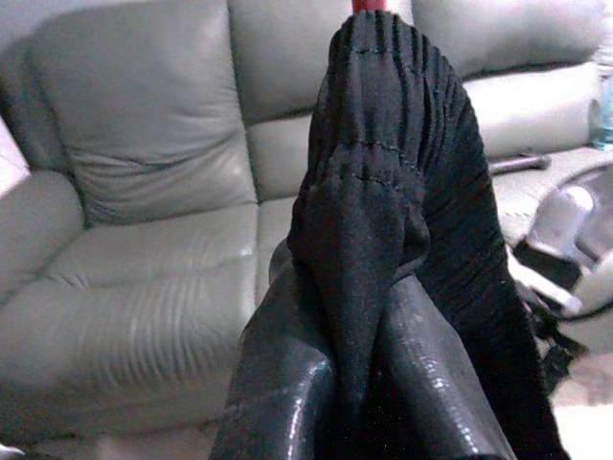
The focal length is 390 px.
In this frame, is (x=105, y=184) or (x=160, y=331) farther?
(x=105, y=184)

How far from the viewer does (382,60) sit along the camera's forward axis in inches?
3.20

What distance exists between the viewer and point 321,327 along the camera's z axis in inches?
2.39

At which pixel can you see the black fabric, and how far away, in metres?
[382, 144], 0.073 metres

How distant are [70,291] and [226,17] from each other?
79.2 centimetres

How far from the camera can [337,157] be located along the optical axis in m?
0.07

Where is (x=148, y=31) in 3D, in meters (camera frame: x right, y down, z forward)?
(-0.407, -0.494, 0.972)

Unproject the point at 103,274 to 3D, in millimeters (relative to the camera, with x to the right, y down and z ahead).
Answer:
(-463, 107, 865)

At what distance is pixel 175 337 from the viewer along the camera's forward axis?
713mm

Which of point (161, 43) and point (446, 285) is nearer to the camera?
point (446, 285)

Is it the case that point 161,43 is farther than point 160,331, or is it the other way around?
point 161,43

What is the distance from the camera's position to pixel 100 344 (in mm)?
713

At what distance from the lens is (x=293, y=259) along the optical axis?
0.07 m

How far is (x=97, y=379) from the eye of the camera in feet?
2.33

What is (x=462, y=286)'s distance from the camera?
116 mm

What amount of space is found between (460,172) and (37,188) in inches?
45.01

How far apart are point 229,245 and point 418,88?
2.823ft

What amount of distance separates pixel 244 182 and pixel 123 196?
32.3 centimetres
